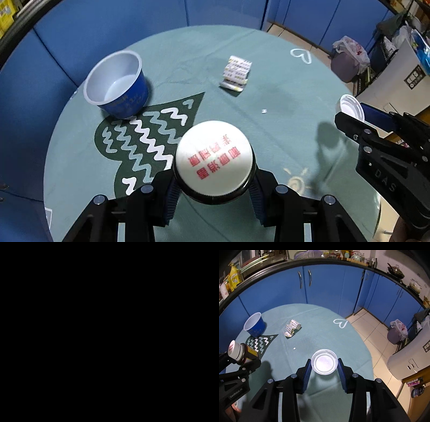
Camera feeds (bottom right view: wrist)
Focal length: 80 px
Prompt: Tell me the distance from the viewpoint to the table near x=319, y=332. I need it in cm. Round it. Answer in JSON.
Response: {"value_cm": 23}

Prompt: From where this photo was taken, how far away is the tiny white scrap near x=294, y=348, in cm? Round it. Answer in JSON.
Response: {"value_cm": 20}

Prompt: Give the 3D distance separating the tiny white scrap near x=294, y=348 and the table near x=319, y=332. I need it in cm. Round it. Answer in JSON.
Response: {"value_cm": 8}

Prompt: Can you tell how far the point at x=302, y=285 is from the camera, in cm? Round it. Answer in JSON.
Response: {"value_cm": 40}

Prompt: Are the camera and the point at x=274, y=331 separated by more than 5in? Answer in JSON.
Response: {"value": true}

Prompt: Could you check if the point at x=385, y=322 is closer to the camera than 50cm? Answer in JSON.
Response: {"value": false}

